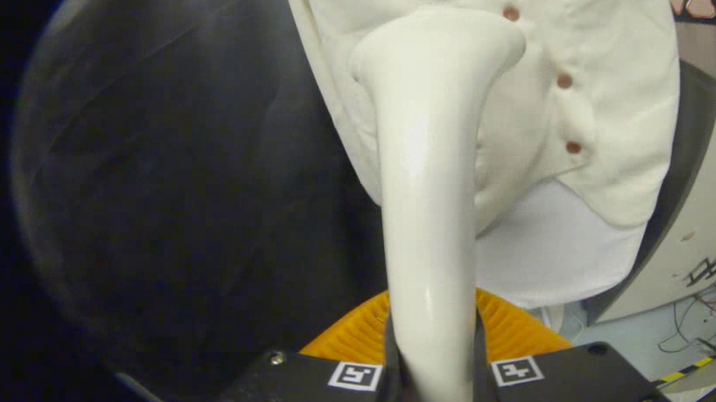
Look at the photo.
**Question:** Give me the range from the camera to the garment steamer near (431, 198). Roughly is fine. Reply in plain English.
**Answer:** I'd say 4 inches.

**Question:** Where along the depth axis is the point at (366, 144), counting from the camera? Roughly is fine. Reply in plain English.
**Answer:** Its depth is about 13 inches.

**Question:** Tell me if the point at (364, 170) is beyond 20 inches from the camera. Return a boolean.
**Answer:** false

**Question:** Tell me which of the point at (322, 349) and the point at (259, 0) is more distant from the lens. Reply in plain English.
**Answer:** The point at (259, 0) is farther.

**Question:** depth of the point at (524, 29)
Roughly is fine. Reply in plain English.
**Answer:** I'd say 7 inches.

**Question:** If you measured from the camera, would the point at (482, 347) or the point at (225, 31) be closer? Reply in plain English.
**Answer:** The point at (482, 347) is closer to the camera.

